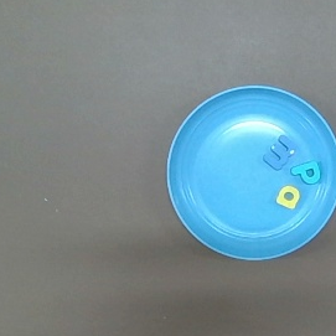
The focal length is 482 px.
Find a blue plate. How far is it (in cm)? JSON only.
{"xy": [207, 203], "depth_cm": 56.2}
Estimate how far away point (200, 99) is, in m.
0.552
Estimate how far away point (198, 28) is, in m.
0.539
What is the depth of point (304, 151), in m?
0.554
